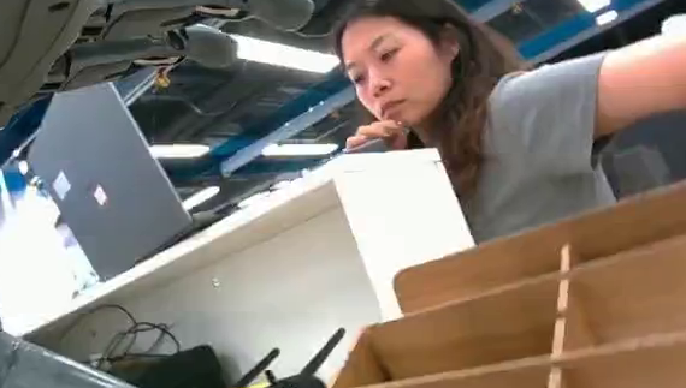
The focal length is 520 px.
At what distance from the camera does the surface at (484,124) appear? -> 682mm
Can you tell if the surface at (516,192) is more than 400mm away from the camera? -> yes
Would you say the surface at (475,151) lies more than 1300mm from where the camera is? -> no
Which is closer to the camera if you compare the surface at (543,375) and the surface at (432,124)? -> the surface at (543,375)
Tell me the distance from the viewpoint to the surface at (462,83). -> 714mm
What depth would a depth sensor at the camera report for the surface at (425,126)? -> 736mm
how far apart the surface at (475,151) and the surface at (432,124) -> 76mm
